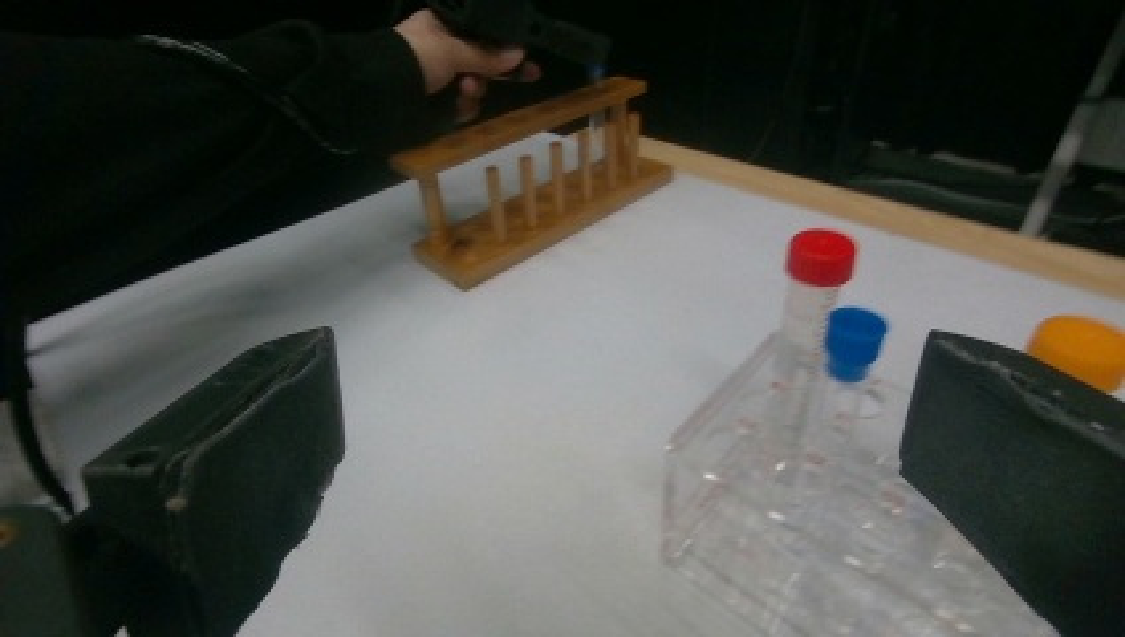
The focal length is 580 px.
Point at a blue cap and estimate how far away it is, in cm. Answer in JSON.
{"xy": [858, 325], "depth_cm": 16.9}
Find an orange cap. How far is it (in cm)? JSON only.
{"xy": [1075, 343], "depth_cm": 15.0}
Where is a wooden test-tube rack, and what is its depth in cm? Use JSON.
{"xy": [470, 248], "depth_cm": 43.0}
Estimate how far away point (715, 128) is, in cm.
158.9
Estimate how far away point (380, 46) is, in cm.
36.7
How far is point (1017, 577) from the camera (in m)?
0.071
